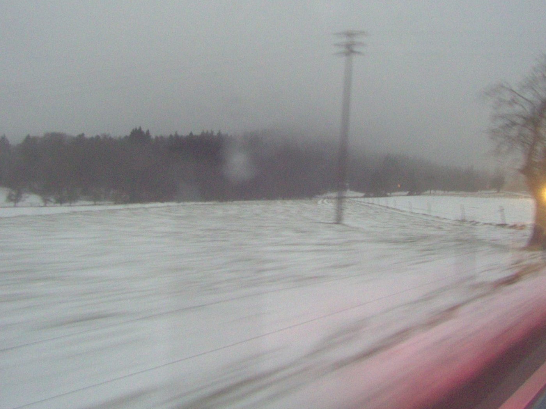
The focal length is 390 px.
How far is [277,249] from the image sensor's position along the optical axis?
1318cm

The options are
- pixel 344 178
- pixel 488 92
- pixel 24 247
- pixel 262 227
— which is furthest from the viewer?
pixel 344 178

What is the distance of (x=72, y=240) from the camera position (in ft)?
54.6

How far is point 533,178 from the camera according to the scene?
1529 cm

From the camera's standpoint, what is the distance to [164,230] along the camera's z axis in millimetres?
21417

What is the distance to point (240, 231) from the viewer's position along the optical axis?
19784 millimetres

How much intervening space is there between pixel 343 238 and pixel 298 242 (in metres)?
2.65

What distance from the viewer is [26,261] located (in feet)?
35.1

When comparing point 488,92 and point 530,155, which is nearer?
point 530,155

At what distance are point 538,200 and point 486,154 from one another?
468cm

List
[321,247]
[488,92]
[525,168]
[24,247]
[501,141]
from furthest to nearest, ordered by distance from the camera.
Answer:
[501,141], [488,92], [525,168], [24,247], [321,247]

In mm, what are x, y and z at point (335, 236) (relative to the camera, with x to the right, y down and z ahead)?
(2823, 1369, 17638)

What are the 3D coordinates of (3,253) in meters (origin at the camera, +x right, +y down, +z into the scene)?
(-8.92, 1.56, 12.51)

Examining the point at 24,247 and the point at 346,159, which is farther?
the point at 346,159

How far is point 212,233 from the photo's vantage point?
62.6 feet

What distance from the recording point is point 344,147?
26394 millimetres

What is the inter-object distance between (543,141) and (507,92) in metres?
2.46

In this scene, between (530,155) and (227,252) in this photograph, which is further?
(530,155)

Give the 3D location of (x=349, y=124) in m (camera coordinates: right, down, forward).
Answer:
(5.23, -5.28, 26.58)

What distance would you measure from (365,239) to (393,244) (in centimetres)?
256

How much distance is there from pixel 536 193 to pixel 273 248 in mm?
10383

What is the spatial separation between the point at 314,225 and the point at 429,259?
14000 mm

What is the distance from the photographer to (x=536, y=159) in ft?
52.2
